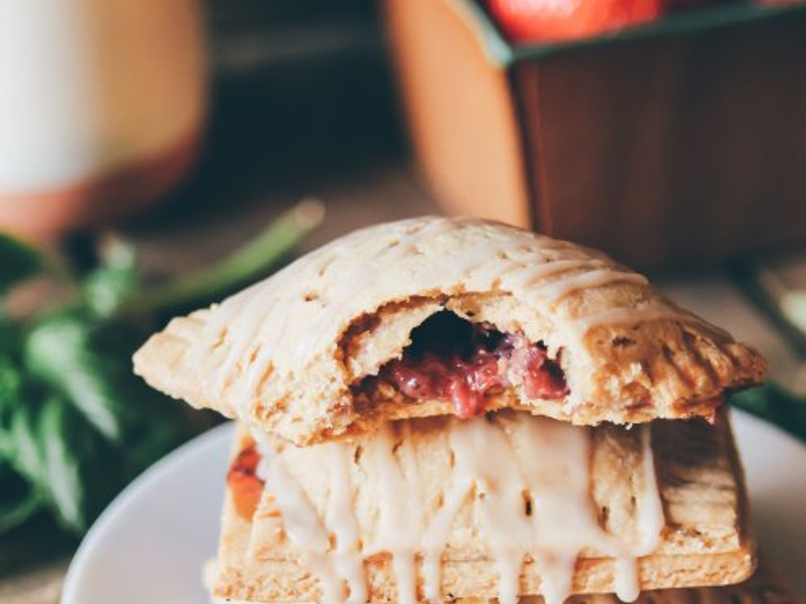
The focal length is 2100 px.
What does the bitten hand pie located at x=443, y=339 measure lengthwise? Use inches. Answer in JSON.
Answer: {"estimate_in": 4.0}
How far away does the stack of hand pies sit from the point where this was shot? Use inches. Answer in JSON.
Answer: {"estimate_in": 14.1}
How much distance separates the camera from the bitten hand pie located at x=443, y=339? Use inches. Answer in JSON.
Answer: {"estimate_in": 14.2}
